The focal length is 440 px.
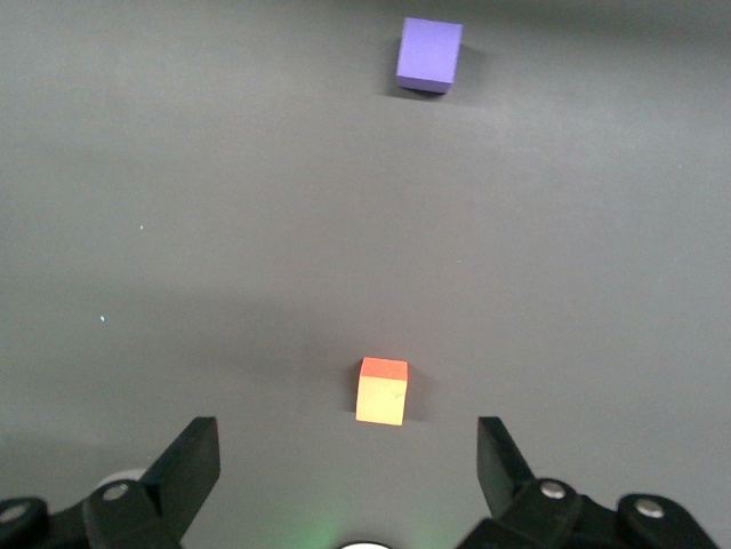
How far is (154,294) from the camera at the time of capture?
620 millimetres

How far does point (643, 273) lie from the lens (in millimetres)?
560

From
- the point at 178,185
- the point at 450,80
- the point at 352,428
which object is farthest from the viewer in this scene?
the point at 352,428

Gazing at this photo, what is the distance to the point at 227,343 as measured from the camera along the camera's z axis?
2.055 ft

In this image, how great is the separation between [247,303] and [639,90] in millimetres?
560

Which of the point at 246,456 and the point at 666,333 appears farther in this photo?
the point at 246,456

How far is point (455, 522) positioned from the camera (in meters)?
0.654

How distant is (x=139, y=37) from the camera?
552mm

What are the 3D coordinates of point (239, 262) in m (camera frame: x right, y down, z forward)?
(-0.176, -0.019, 0.601)

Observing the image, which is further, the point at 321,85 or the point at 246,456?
the point at 246,456

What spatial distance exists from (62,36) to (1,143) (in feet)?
0.554

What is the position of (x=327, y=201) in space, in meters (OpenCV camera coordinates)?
(-0.054, -0.096, 0.575)

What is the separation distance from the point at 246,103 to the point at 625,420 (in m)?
0.658

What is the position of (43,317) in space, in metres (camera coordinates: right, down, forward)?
(-0.476, 0.060, 0.642)

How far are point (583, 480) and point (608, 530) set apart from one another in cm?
62.8

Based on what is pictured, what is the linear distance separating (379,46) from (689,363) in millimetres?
570

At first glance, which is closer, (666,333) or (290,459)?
(666,333)

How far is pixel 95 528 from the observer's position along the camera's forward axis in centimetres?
9.5

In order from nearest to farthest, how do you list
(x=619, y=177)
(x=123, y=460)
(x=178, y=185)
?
(x=619, y=177) < (x=178, y=185) < (x=123, y=460)

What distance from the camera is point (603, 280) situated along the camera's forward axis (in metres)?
0.566

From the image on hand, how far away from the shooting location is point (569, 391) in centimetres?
60.0

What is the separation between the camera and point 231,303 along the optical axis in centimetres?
61.4

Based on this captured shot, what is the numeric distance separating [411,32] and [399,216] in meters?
0.210
